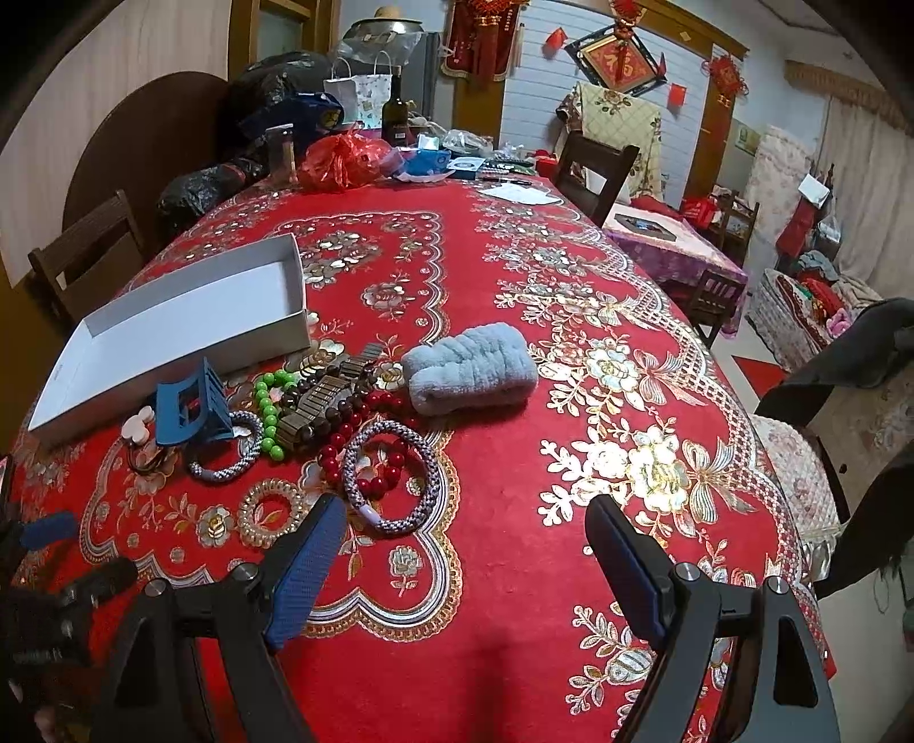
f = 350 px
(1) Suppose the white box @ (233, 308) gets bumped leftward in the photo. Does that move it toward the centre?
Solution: No
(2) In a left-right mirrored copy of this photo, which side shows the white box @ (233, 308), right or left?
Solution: Right
